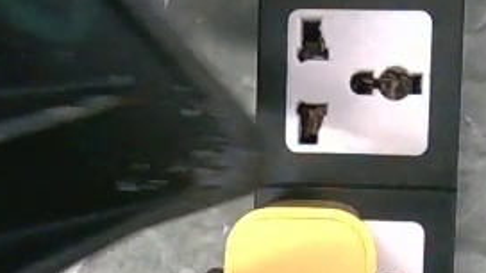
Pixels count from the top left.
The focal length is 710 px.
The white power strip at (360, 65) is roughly 33 mm across.
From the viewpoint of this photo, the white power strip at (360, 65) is 165 mm away.
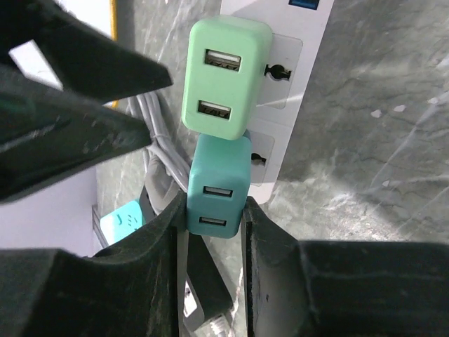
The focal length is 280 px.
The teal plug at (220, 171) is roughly 26 mm across.
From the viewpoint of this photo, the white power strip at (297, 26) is 121 mm away.
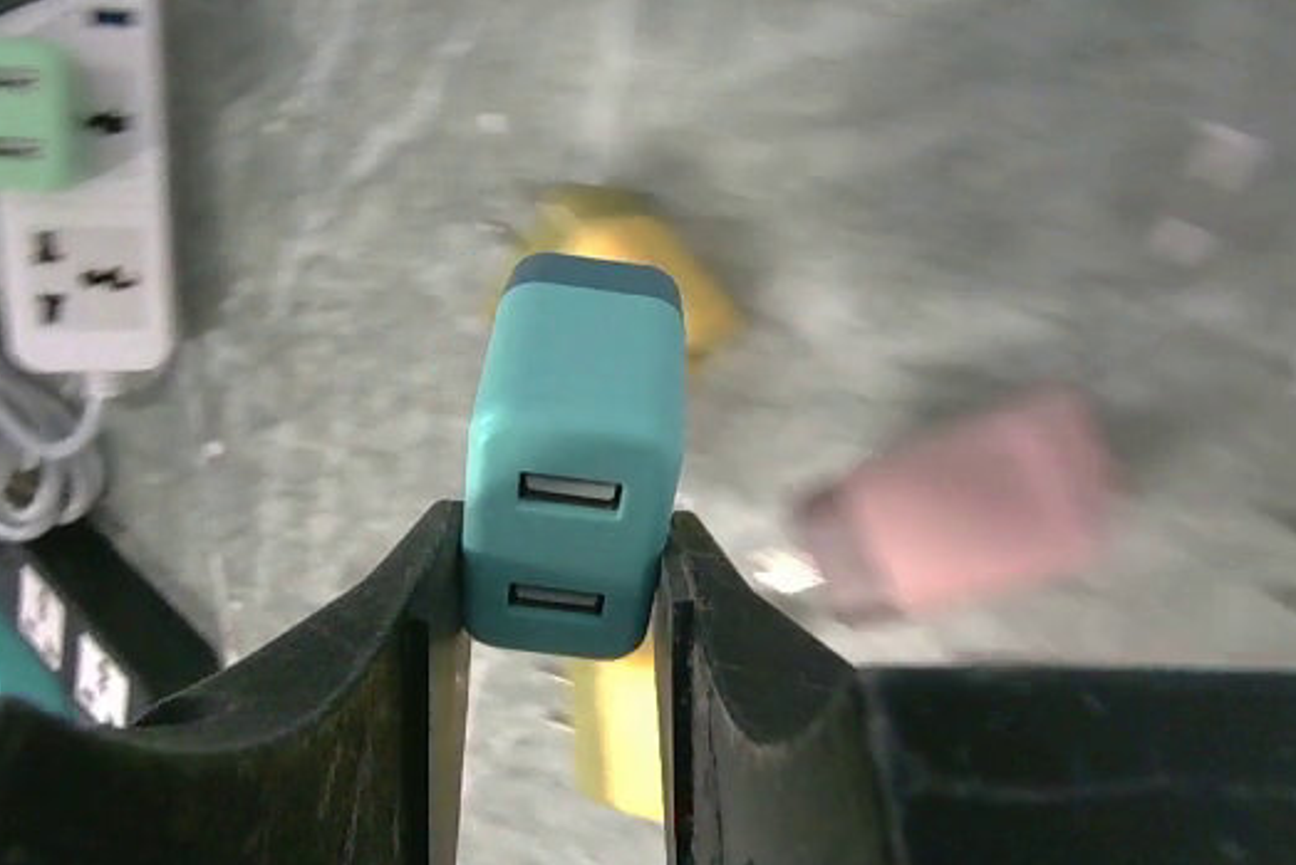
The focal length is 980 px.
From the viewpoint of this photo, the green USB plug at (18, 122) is 260 mm away.
